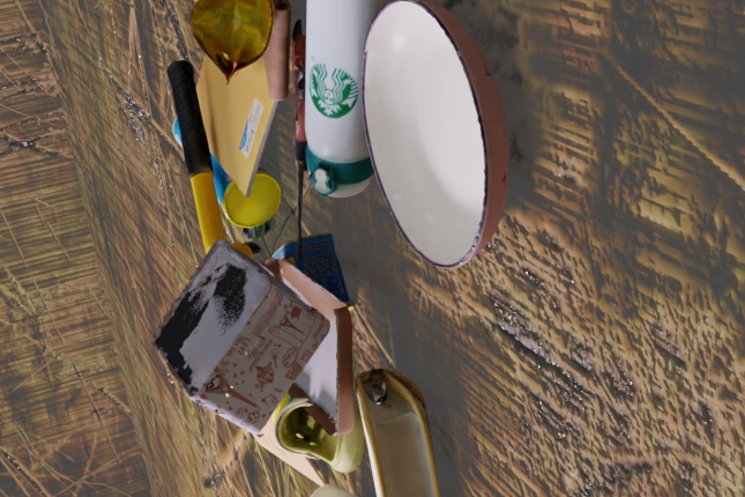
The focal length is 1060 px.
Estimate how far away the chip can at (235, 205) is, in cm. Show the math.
Edge pixels: (171, 129), (276, 214)
True size across the line of sight ≈ 16.3 cm
Apparent size = √((276 - 171)² + (214 - 129)²) = 135 px
Depth = focal length × true size / apparent size = 1060 × 16.3 / 135 = 128.0 cm
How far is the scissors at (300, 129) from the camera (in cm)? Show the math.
Edge pixels: (298, 19), (301, 268)
True size across the line of sight ≈ 23.2 cm
Apparent size = √((301 - 298)² + (268 - 19)²) = 249 px
Depth = focal length × true size / apparent size = 1060 × 23.2 / 249 = 98.8 cm
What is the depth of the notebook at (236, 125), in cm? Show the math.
Edge pixels: (215, 64), (242, 192)
True size across the line of sight ≈ 14.7 cm
Apparent size = √((242 - 215)² + (192 - 64)²) = 131 px
Depth = focal length × true size / apparent size = 1060 × 14.7 / 131 = 118.9 cm
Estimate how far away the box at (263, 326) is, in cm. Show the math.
Edge pixels: (166, 318), (336, 415)
True size across the line of sight ≈ 19.1 cm
Apparent size = √((336 - 166)² + (415 - 318)²) = 196 px
Depth = focal length × true size / apparent size = 1060 × 19.1 / 196 = 103.3 cm
